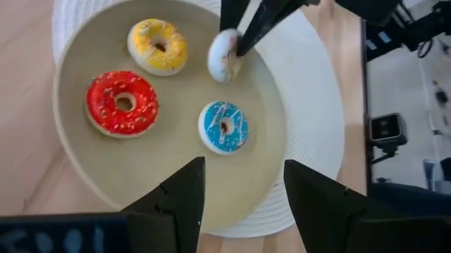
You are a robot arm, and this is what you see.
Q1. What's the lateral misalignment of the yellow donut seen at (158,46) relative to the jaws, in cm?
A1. Left: 6.9 cm.

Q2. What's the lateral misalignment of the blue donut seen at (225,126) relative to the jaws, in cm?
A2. Left: 1.3 cm.

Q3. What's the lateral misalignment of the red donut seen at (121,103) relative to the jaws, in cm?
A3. Left: 8.5 cm.

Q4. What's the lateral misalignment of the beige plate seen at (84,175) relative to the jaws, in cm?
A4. Left: 9.3 cm.

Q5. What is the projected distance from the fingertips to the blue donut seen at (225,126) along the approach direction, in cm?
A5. Around 10.1 cm.

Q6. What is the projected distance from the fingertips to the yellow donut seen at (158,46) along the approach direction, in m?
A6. Around 0.109 m.

